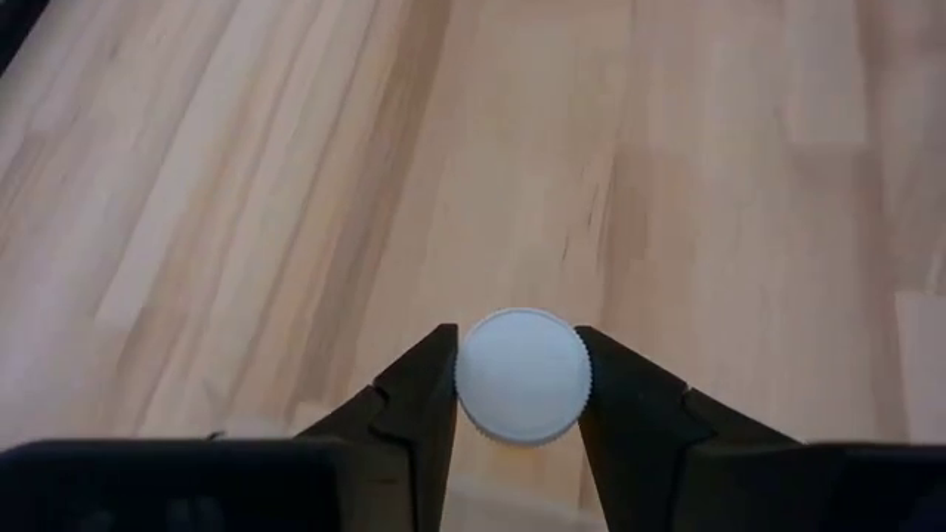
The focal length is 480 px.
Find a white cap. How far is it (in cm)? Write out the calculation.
Location: (523, 364)
Edge pixels: (523, 309), (523, 444)
Apparent size = 444 - 309 = 135 px
Actual size ≈ 2.6 cm
Distance from the camera = focal length × actual size / apparent size = 480 × 2.6 / 135 = 9.2 cm
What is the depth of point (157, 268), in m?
0.238
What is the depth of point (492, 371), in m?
0.095
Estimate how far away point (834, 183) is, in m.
0.247
